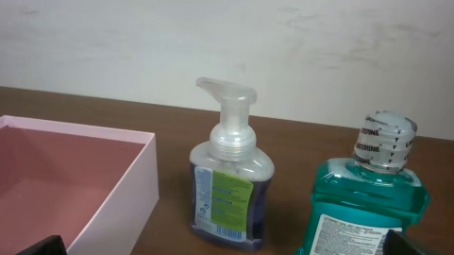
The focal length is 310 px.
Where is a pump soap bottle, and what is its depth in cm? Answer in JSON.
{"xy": [230, 165], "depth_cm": 27.0}
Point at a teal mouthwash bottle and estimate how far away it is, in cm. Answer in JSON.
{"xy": [369, 194], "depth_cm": 20.8}
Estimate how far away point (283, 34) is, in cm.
55.0
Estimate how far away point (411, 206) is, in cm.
20.6
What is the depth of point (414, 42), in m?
0.512
